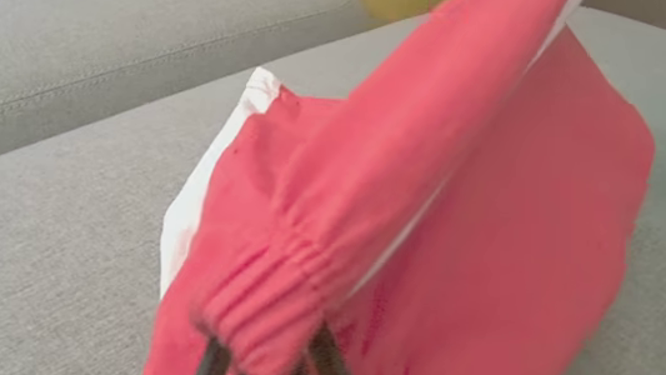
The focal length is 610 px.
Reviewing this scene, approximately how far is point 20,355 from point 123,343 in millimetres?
38

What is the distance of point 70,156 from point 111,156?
0.03 metres

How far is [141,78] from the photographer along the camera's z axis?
0.55m

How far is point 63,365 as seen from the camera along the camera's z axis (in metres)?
0.21

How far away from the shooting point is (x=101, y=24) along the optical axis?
56.5cm

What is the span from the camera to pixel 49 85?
1.653 feet

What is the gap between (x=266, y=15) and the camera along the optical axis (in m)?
0.65

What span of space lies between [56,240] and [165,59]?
33.4 cm

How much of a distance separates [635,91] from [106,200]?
0.36 m

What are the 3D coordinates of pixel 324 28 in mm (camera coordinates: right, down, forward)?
(-11, -173, 696)

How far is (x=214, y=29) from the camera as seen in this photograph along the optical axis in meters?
0.61

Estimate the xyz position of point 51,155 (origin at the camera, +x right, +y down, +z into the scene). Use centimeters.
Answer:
(-16.3, -1.9, 34.4)

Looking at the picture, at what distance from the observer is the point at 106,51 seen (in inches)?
21.41

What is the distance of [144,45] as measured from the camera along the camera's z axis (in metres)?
0.56

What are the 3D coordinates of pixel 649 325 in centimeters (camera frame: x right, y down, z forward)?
(12.9, 5.7, 25.7)

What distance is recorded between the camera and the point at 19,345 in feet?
0.70
